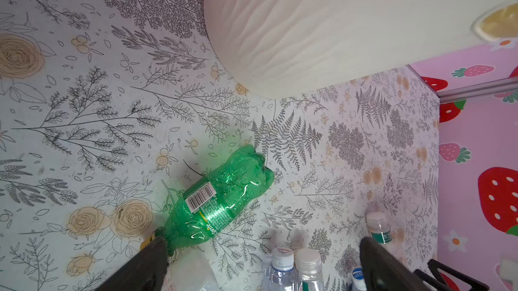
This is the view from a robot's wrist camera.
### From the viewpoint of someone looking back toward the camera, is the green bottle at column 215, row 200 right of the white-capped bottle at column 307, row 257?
yes

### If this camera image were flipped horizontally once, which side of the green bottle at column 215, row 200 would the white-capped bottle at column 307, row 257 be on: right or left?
left

